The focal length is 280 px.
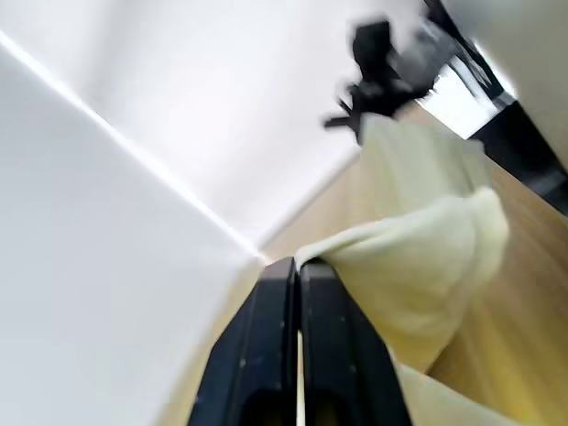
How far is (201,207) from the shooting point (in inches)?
41.32

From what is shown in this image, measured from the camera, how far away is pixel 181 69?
2.760 feet

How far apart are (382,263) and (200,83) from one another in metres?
0.900

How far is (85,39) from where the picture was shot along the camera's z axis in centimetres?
83.0

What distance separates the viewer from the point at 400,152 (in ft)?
0.737

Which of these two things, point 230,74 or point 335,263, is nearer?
point 335,263

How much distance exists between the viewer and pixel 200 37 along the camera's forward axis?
79.5 cm

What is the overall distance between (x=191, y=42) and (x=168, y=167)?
0.396 meters

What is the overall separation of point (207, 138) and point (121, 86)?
28.6cm

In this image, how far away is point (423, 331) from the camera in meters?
0.134

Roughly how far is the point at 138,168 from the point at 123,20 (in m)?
0.419

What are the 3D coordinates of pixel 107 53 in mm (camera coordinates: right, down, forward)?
(-508, -458, 842)

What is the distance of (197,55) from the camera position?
818 mm

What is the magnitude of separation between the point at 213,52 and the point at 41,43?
0.517 m

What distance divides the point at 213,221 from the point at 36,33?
29.34 inches

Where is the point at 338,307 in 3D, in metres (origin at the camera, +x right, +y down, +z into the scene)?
(0.013, 0.023, 0.066)

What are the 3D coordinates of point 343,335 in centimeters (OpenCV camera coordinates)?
(1.3, 2.7, 5.9)

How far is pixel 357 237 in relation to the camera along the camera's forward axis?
9.4 cm

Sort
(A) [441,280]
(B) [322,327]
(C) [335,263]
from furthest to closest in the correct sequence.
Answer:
(A) [441,280]
(C) [335,263]
(B) [322,327]

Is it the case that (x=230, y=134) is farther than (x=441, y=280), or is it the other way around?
(x=230, y=134)

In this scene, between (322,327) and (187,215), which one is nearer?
(322,327)

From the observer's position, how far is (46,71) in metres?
0.888

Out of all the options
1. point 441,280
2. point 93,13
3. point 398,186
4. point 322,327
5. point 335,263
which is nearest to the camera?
point 322,327
